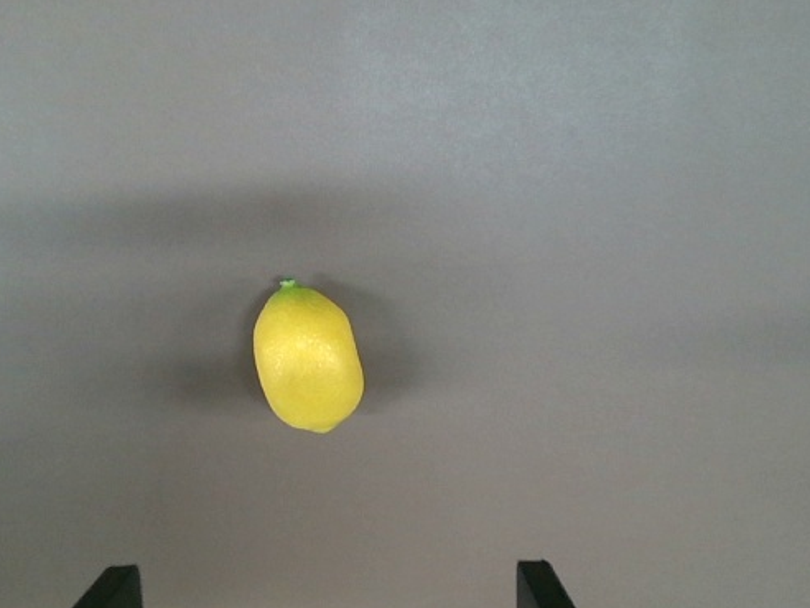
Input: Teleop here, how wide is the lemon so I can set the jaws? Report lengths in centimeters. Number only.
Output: 5.7
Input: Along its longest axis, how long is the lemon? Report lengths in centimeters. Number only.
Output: 9.4
